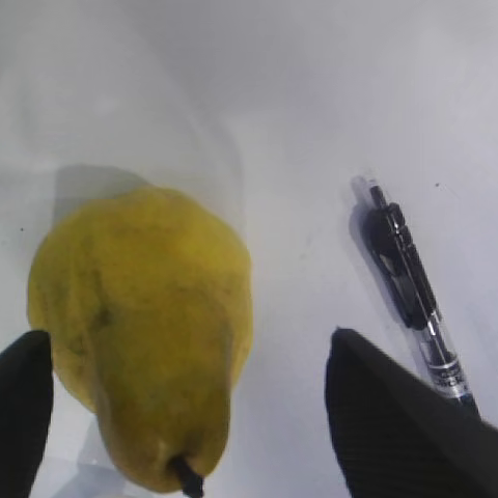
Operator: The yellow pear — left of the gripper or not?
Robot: Yep.
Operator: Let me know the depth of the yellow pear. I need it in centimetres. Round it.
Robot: 12 centimetres.
